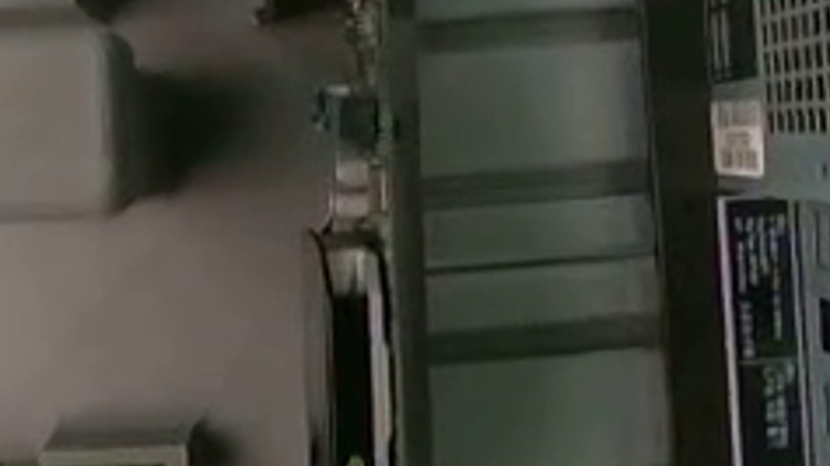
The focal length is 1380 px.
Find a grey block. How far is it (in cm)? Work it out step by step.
Pixel: (33, 92)
Opposite edges: (31, 17), (43, 220)
Apparent span = sqrt((43 - 31)^2 + (220 - 17)^2) = 203 px
True span: about 3.1 cm
Depth = focal length * true span / apparent span = 1380 * 3.1 / 203 = 21.1 cm
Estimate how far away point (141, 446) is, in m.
0.33
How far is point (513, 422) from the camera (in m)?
0.36
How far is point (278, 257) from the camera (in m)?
0.35
